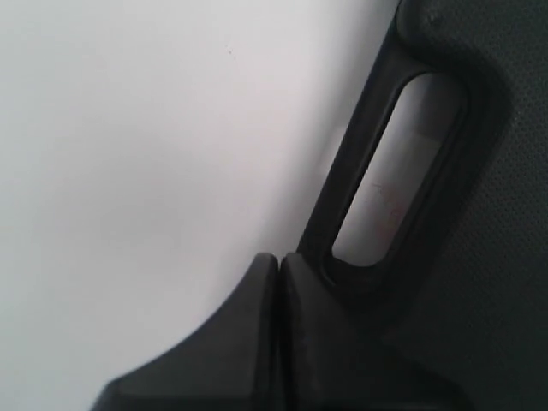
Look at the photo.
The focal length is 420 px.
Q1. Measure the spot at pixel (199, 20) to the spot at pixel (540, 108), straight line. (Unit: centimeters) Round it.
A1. My estimate is 16 cm.

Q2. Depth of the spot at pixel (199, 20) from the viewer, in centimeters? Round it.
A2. Approximately 22 cm.

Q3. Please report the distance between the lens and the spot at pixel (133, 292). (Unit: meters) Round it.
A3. Looks like 0.26 m.

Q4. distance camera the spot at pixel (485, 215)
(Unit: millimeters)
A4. Depth: 144 mm.

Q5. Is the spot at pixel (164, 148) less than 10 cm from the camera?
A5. No

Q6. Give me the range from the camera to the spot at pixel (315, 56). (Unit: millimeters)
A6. Somewhere near 209 mm.

